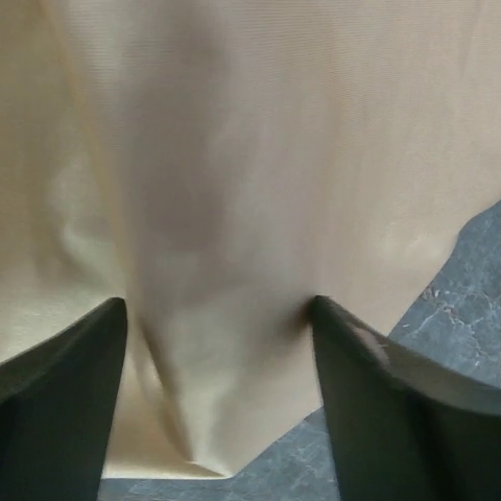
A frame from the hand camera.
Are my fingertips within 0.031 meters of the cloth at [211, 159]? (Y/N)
N

